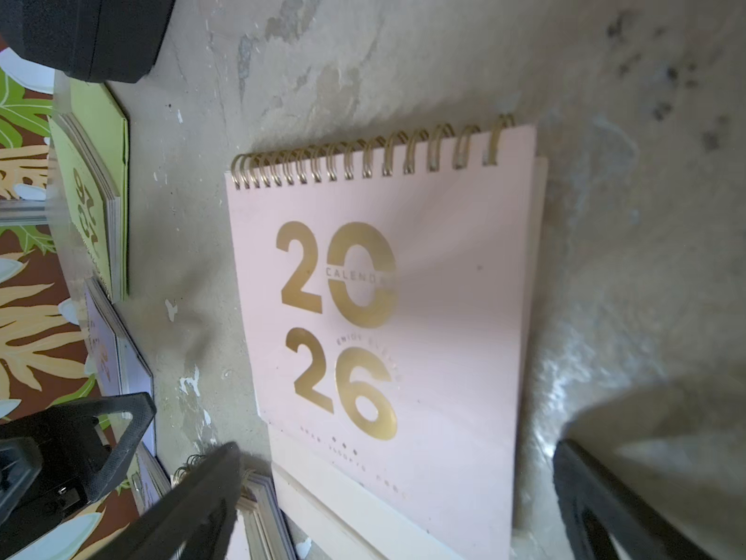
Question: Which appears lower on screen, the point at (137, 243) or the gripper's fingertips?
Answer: the gripper's fingertips

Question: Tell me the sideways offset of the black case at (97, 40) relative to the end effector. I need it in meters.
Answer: 0.175m to the left

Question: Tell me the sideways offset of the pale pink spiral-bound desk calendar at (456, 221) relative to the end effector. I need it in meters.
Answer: 0.017m to the right

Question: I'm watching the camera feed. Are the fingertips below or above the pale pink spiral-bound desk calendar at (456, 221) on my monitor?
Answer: below

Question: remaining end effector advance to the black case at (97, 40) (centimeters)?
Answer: ~15.6cm

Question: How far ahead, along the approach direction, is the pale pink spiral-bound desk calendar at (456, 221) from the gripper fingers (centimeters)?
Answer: ~3.0cm

